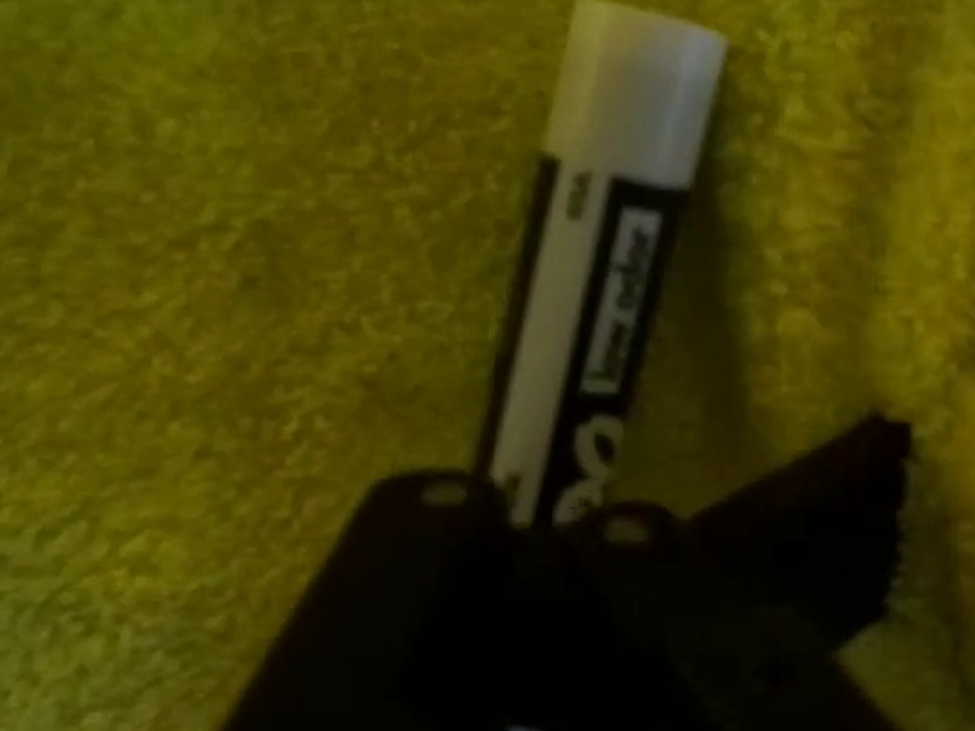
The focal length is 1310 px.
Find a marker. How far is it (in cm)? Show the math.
Position in the image: (638, 77)
Opposite edges: (521, 254), (657, 285)
Span in the image = sqrt((657 - 521)^2 + (285 - 254)^2) = 139 px
Real span: about 1.5 cm
Distance from the camera = focal length * real span / span in the image = 1310 * 1.5 / 139 = 14.1 cm
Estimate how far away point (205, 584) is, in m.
0.154
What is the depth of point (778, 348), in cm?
15.0
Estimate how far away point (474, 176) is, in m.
0.152
